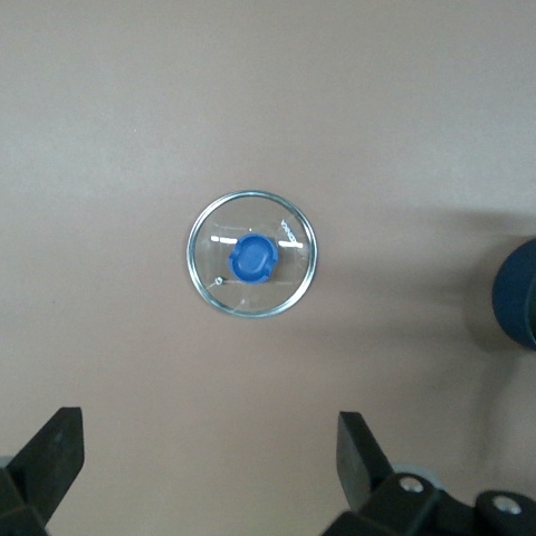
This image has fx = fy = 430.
In the wrist image, what vertical offset does the lid at [252, 242] have from the end effector's pointing axis? -> 6.6 cm up
Ignoring left-right and up-down, how far ahead of the fingers along the gripper's pointing direction is the lid at [252, 242]? -> ~37.2 cm
Is the lid at [252, 242] positioned to the left or right of the gripper in this frame? -> right
